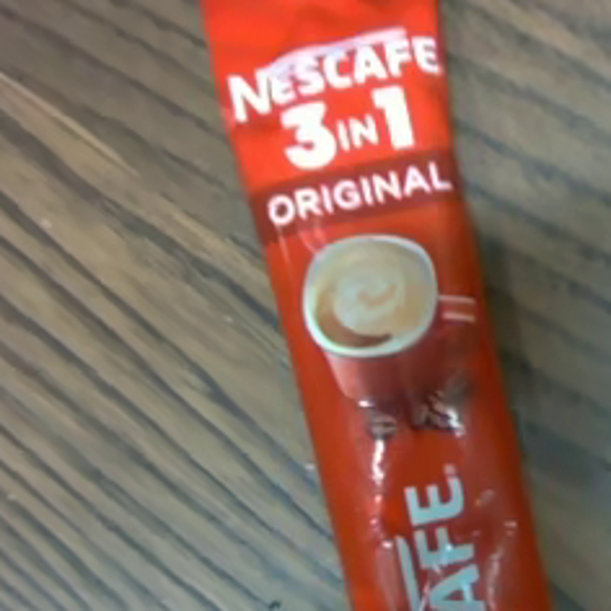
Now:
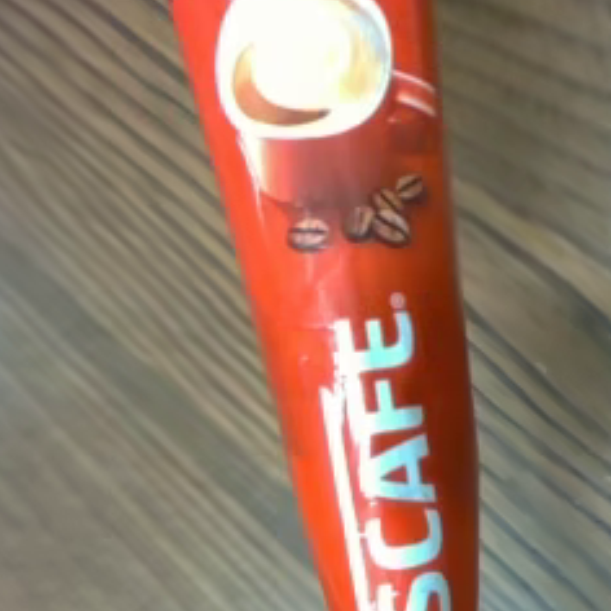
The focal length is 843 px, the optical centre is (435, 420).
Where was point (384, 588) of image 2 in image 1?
moved
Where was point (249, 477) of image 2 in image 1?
out of view
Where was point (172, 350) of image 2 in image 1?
out of view
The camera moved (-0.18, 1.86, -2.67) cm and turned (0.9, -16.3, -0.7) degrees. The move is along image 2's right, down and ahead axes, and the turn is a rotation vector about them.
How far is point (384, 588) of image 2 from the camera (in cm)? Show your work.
Same point in image 1: it moved, so can't triangulate
Depth ~ 7.6 cm
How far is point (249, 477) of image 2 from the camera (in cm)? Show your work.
Same point in image 1: out of view, so can't triangulate
Depth ~ 17.9 cm
